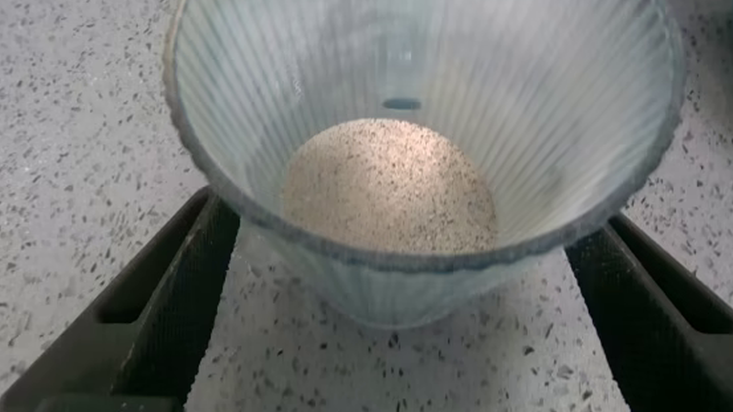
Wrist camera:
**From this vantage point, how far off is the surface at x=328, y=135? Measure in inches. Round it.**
It's about 7 inches away.

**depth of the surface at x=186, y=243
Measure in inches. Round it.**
Roughly 4 inches.

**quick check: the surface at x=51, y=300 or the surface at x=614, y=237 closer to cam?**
the surface at x=614, y=237

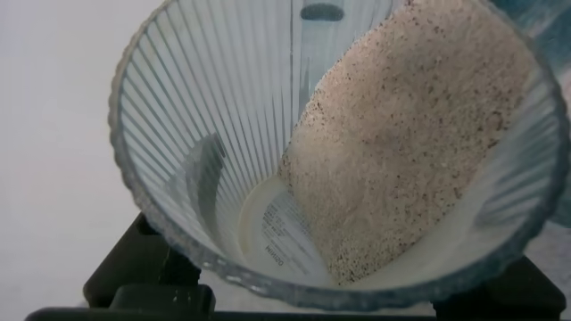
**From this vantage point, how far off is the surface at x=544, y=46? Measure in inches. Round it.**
It's about 10 inches away.

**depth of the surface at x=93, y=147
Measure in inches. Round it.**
Roughly 15 inches.

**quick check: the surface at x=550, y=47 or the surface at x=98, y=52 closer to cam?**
the surface at x=550, y=47

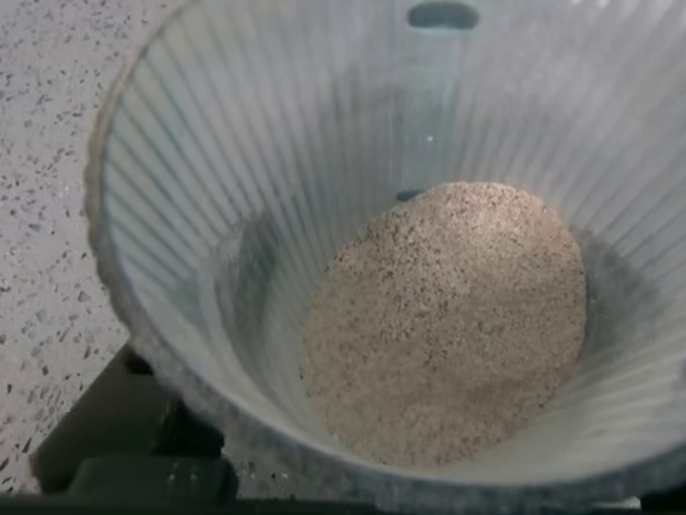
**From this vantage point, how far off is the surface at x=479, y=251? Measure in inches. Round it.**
It's about 6 inches away.

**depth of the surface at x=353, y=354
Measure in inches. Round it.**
Roughly 6 inches.

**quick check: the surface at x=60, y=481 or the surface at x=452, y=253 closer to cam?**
the surface at x=60, y=481

